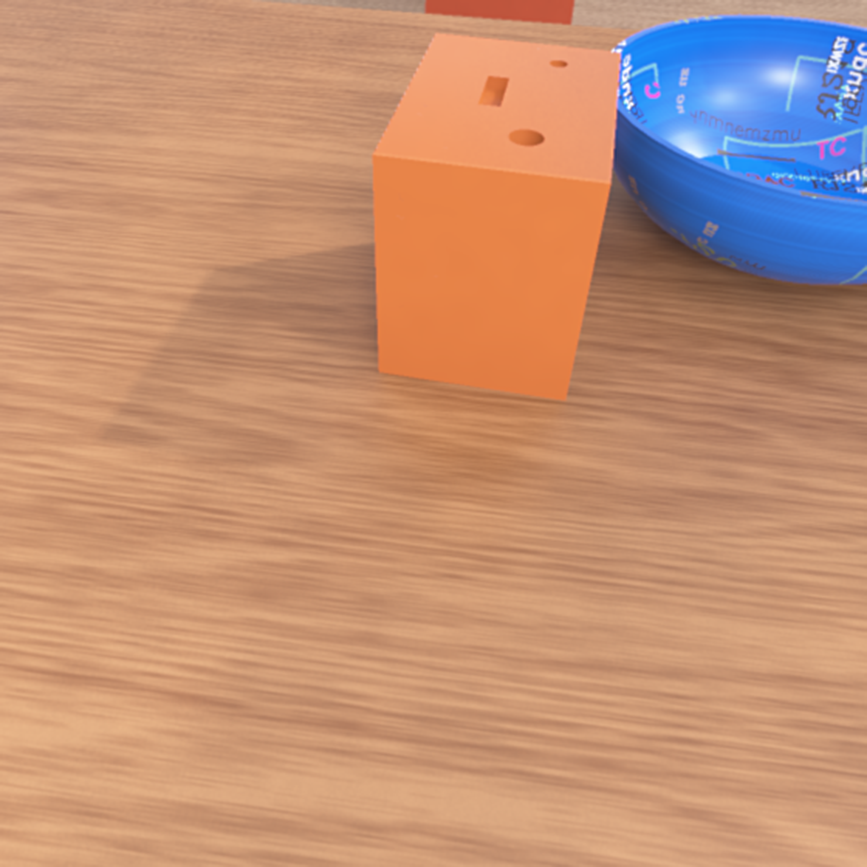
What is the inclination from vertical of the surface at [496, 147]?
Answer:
90 degrees
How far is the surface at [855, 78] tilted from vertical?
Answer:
17 degrees
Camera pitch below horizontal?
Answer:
47 degrees
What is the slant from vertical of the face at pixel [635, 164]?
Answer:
11 degrees
